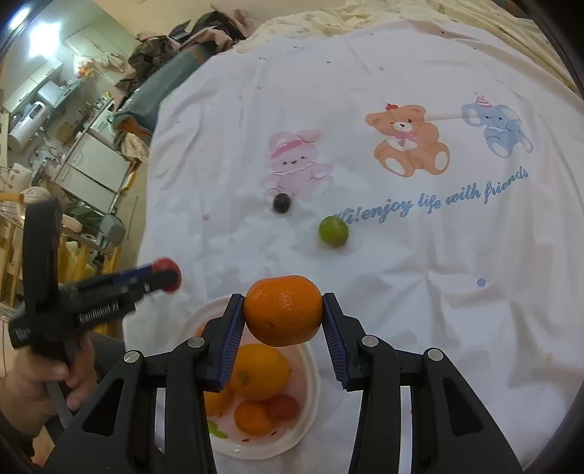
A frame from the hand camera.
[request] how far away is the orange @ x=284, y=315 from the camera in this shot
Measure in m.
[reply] I'd estimate 0.102 meters.
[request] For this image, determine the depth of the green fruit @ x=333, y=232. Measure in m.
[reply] I'd estimate 0.233 meters.
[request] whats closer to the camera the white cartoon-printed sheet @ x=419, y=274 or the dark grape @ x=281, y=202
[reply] Going with the white cartoon-printed sheet.
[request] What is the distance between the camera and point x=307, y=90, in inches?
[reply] Estimated at 14.5 inches.
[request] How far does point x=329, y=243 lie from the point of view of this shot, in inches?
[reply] Approximately 9.5 inches.
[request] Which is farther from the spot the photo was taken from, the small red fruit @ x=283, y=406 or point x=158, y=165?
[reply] The more distant is point x=158, y=165.
